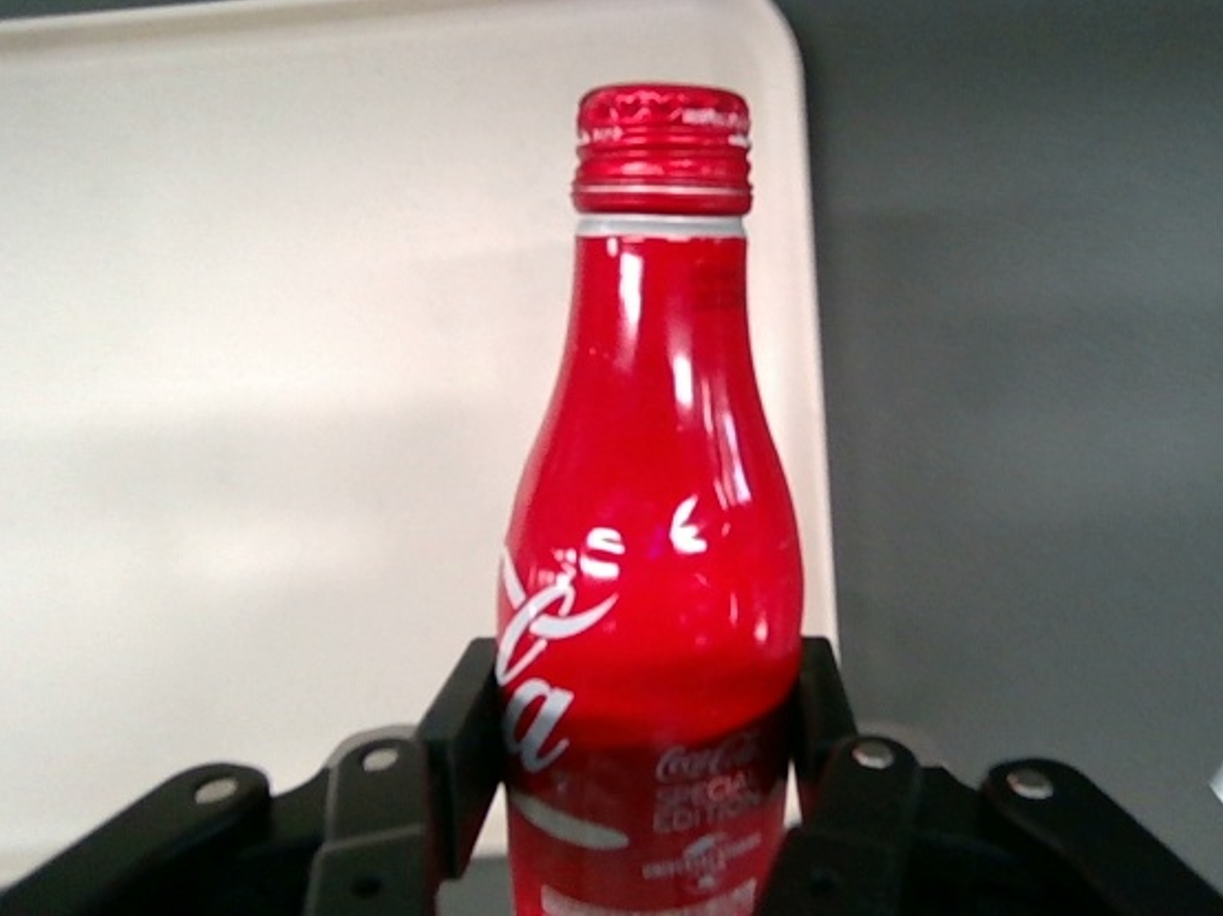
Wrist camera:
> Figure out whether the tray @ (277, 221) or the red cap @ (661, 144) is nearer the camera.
The red cap.
